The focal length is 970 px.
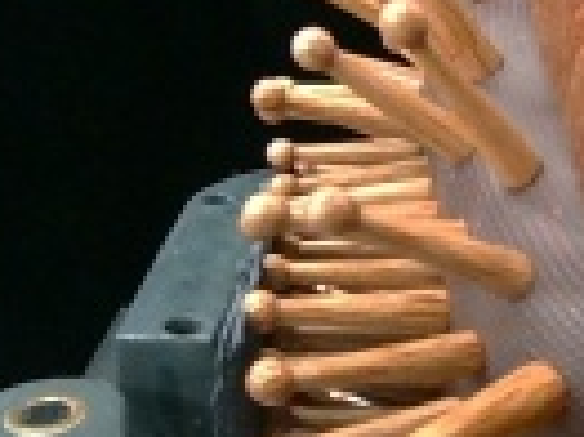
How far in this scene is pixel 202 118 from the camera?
1.442m

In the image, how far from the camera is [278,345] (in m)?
0.093

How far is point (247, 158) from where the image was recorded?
4.867 feet

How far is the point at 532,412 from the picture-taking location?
79 mm

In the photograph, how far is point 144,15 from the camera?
138.8 cm

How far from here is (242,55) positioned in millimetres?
1470

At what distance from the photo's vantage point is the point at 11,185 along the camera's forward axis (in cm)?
129.7

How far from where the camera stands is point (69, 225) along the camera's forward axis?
1345 mm

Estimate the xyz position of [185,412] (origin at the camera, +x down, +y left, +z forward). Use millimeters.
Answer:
(16, 9, 83)

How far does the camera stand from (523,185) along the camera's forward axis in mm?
88
